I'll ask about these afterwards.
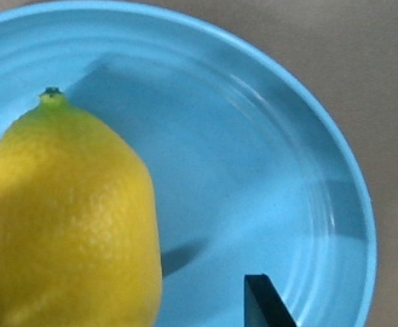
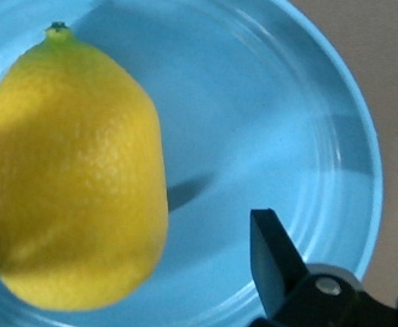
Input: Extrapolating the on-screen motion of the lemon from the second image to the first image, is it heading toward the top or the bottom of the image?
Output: the bottom
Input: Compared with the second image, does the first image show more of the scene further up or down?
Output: up
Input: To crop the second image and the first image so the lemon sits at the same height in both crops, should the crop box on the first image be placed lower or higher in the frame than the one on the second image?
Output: lower
